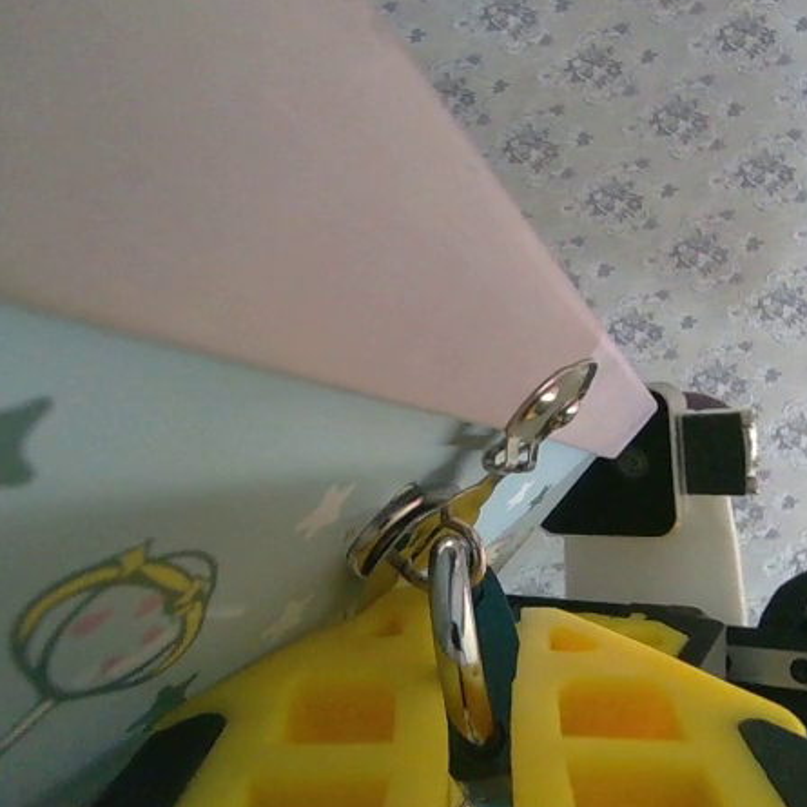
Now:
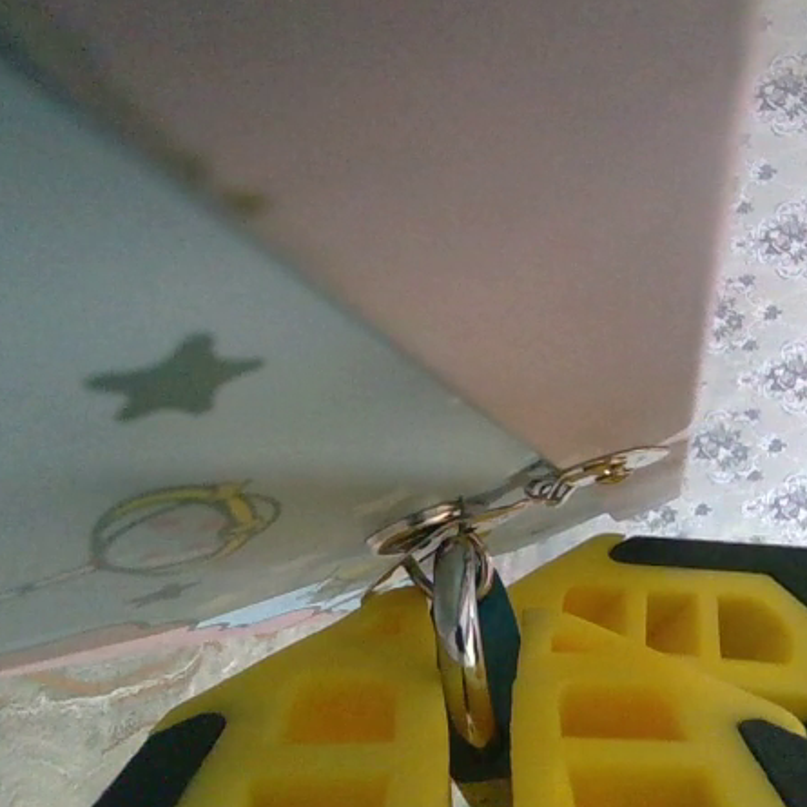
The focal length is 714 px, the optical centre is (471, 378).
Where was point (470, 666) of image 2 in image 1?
moved
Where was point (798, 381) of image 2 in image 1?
hidden
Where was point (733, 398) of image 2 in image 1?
hidden
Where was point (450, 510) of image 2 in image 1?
moved
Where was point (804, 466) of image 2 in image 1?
hidden
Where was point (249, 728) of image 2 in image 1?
on the gripper
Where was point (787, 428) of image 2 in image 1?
hidden
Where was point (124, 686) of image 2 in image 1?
out of view
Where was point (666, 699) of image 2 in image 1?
on the gripper
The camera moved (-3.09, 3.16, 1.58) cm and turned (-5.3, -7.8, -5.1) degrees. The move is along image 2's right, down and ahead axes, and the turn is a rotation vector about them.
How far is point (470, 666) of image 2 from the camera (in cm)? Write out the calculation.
Match in image 1: it moved, so can't triangulate
Depth by eye ~ 7.0 cm
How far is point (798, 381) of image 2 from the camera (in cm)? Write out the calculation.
Match in image 1: hidden, so can't triangulate
Depth by eye ~ 60.4 cm
